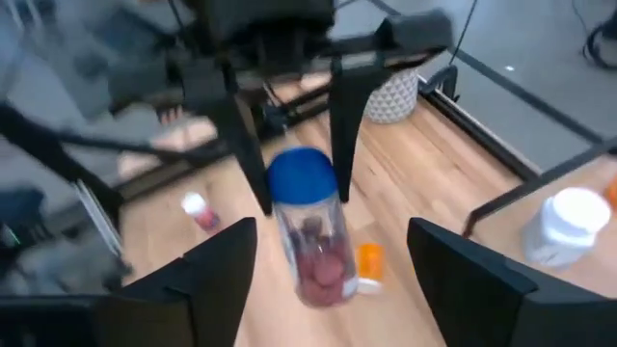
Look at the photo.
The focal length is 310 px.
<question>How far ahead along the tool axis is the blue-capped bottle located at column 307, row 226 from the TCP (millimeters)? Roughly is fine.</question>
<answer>Close to 52 millimeters.</answer>
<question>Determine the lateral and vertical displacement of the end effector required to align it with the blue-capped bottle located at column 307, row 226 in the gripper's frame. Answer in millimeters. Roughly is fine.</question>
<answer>The gripper should go 10 millimeters left and 29 millimeters down.</answer>
